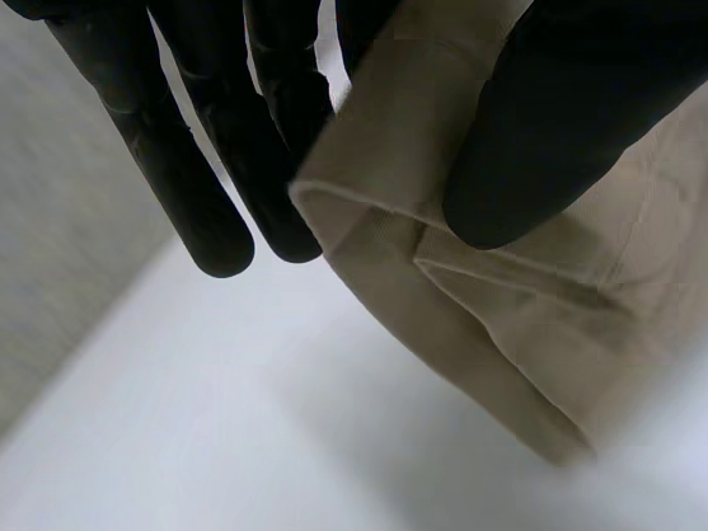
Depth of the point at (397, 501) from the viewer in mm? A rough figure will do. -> 246
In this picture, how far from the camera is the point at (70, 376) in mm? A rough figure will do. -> 619
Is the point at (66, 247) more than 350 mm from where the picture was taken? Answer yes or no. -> Yes.
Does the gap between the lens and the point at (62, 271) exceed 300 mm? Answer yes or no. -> Yes.
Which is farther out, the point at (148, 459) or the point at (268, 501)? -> point at (148, 459)
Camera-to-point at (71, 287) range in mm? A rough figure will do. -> 630
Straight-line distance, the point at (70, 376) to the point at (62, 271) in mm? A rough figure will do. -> 132
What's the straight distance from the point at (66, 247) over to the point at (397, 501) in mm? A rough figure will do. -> 549
